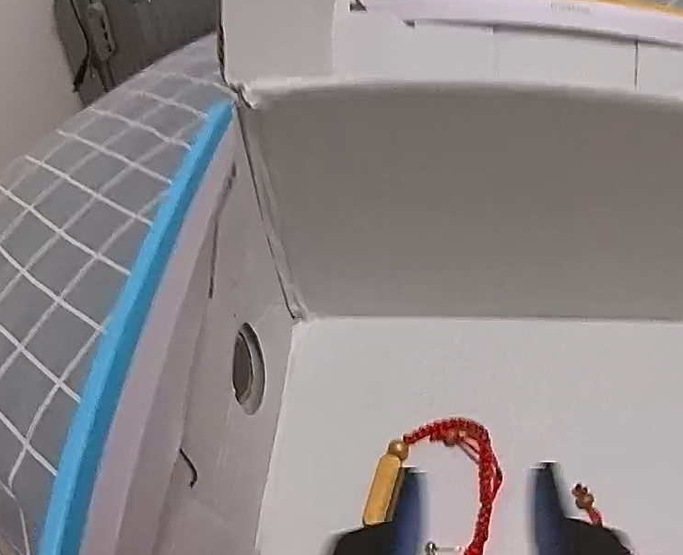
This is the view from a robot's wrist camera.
depth reading for the spot at pixel <290, 336> = 26.1 cm
depth reading for the spot at pixel <408, 409> = 22.9 cm
depth reading for the spot at pixel <651, 319> = 24.2 cm
depth reading for the spot at pixel <307, 59> = 30.7 cm
depth reading for the spot at pixel <659, 246> = 21.1 cm
depth reading for the spot at pixel <426, 469> = 20.9 cm
depth reading for the spot at pixel <225, 451> = 17.9 cm
